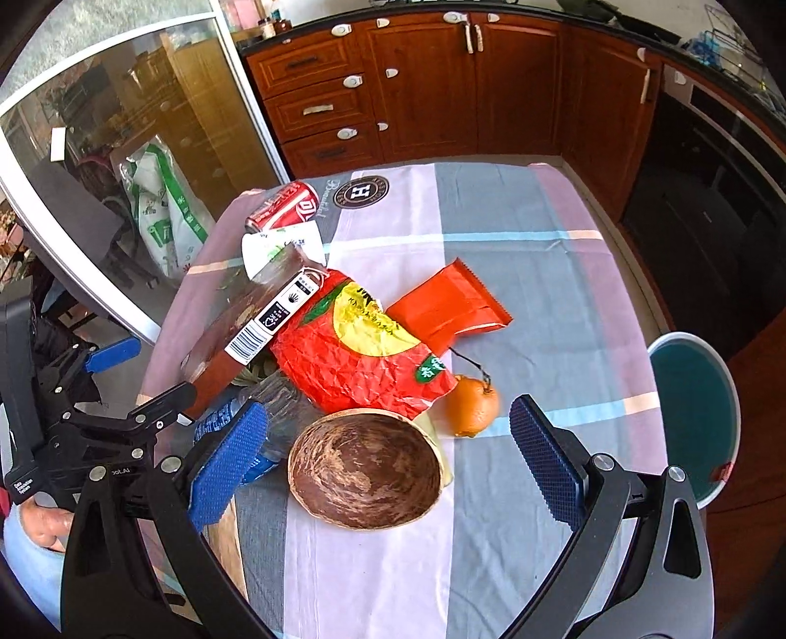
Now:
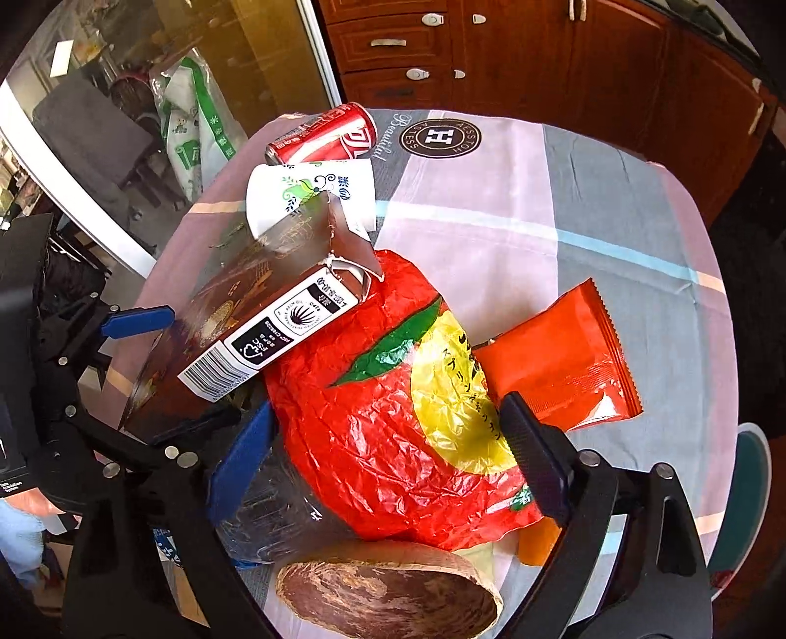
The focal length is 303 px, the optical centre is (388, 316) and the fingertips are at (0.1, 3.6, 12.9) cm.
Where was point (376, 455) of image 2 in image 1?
[318, 355]
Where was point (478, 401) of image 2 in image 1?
[372, 316]
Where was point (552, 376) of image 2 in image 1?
[437, 310]
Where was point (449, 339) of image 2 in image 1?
[351, 293]
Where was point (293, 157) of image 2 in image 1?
[266, 225]
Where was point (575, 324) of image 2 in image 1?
[449, 282]
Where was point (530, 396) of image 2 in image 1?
[425, 322]
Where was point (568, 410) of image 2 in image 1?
[452, 324]
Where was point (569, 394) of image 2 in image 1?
[450, 316]
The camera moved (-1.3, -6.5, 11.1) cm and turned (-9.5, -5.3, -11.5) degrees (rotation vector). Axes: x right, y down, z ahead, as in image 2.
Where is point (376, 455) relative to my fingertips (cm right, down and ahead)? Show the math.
Match in image 1: (318, 355)
Lens distortion: small
Corrected for the turn = (318, 355) rotated by (9.5, 5.3, 11.5) degrees = (346, 293)
Disparity in y = 293 - 455 = -162 px
Pixels from centre = 293 - 316 = -23 px
Depth = (focal length * move down - pixels from centre * move ahead) / disparity = (303 * (-6.5) - (-23) * 11.1) / (-162) = (-1969.5 - (-255.3)) / (-162) = -1714.2 / (-162) = 10.6 cm
Right of the camera: about -0.5 cm
Down from the camera: about 5.2 cm
Offset = (right, down, depth) - fingertips = (-0.5, 5.2, 10.6) - (0.1, 3.6, 12.9) = (-0.6, 1.6, -2.3) cm
Between the fingers? maybe
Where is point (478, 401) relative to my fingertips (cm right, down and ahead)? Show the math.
Match in image 1: (372, 316)
Lens distortion: small
Corrected for the turn = (372, 316) rotated by (9.5, 5.3, 11.5) degrees = (405, 265)
Disparity in y = 265 - 401 = -136 px
Pixels from centre = 265 - 316 = -51 px
Depth = (focal length * move down - pixels from centre * move ahead) / disparity = (303 * (-6.5) - (-51) * 11.1) / (-136) = (-1969.5 - (-566.1)) / (-136) = -1403.4 / (-136) = 10.3 cm
Right of the camera: about 3.2 cm
Down from the camera: about 3.0 cm
Offset = (right, down, depth) - fingertips = (3.2, 3.0, 10.3) - (0.1, 3.6, 12.9) = (3.1, -0.6, -2.6) cm
Between the fingers? maybe
